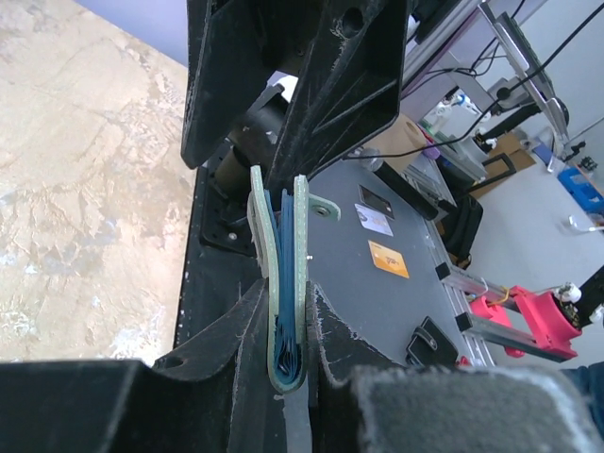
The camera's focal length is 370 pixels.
Prompt: Does the card holder seen at (300, 226) lie farther from the camera than the surface at (155, 356)?
a. No b. Yes
Response: a. No

Prompt: Does the surface at (138, 92) lie farther from the camera than the surface at (490, 140)?
a. No b. Yes
Response: a. No

Prompt: Does the surface at (89, 23) lie farther from the camera than the surface at (511, 179)?
a. Yes b. No
Response: b. No

Prompt: Does the surface at (508, 46) lie farther from the camera than the surface at (466, 248)?
a. No b. Yes
Response: a. No

Prompt: need distance the surface at (138, 92) to the surface at (508, 46)
a. 13.1 inches b. 20.5 inches
Response: b. 20.5 inches

Prompt: How far do you reckon the card holder seen at (300, 226) is from the surface at (466, 248)?
a. 101.3 inches b. 50.8 inches
Response: a. 101.3 inches

